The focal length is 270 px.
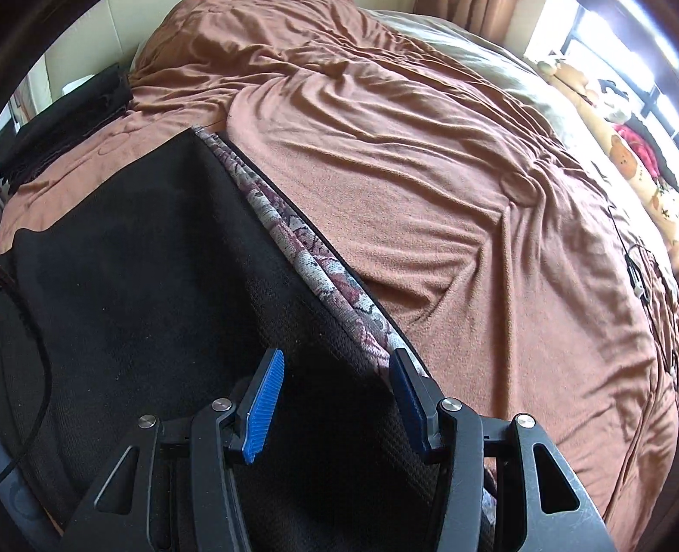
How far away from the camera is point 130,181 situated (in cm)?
21.2

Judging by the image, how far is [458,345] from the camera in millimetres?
190

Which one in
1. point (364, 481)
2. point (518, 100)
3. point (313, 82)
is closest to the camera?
point (364, 481)

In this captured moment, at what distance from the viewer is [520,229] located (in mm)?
262

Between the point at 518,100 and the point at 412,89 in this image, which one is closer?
the point at 412,89

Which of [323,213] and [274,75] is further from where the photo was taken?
[274,75]

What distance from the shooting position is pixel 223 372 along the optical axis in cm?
14.5

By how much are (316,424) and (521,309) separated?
0.215 meters

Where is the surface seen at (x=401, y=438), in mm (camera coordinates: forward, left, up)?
(109, -29, -76)

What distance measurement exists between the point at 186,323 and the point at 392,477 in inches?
6.08

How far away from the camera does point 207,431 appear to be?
0.208 feet

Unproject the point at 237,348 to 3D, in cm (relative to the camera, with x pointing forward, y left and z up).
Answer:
(15.3, 6.2, -4.4)

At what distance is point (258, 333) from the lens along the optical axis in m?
0.155

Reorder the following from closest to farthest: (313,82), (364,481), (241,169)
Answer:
(364,481)
(241,169)
(313,82)

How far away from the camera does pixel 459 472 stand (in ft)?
0.162

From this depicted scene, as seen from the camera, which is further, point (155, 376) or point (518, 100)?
point (518, 100)

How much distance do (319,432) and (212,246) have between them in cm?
14.6

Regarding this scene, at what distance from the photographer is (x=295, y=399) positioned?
14.0 cm

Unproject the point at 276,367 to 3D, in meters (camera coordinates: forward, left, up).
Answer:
(0.109, 0.027, -0.039)

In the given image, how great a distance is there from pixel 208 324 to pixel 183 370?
0.116ft

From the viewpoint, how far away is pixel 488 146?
305 mm

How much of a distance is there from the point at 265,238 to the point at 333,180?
10.5 centimetres

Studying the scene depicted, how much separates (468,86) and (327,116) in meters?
0.444
